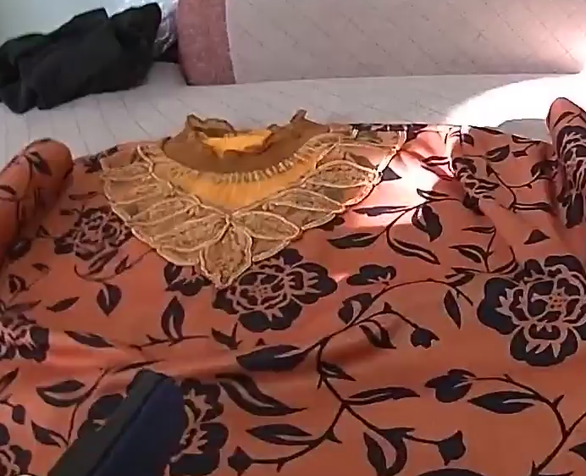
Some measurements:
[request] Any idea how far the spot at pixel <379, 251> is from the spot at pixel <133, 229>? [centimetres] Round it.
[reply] 18cm or so.
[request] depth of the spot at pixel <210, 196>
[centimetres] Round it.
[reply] 39cm.
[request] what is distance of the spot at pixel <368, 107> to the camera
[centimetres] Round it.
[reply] Maybe 53cm.
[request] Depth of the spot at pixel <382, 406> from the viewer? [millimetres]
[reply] The spot at pixel <382, 406> sits about 214mm away.
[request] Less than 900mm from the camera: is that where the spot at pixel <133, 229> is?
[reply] Yes.
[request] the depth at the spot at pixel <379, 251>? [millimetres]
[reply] 310mm.
